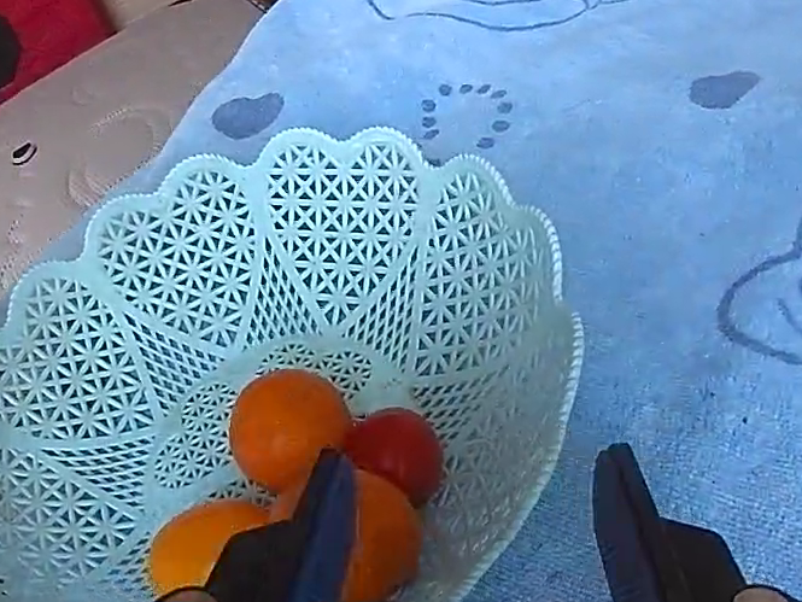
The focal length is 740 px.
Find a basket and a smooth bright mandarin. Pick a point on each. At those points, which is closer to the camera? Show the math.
Basket: at (376, 268), depth ≈ 27.8 cm
Smooth bright mandarin: at (290, 415), depth ≈ 21.1 cm
Comparison: 21.1 < 27.8
Closer: smooth bright mandarin
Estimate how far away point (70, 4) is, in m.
2.760
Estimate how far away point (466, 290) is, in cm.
25.2
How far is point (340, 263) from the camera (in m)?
0.284
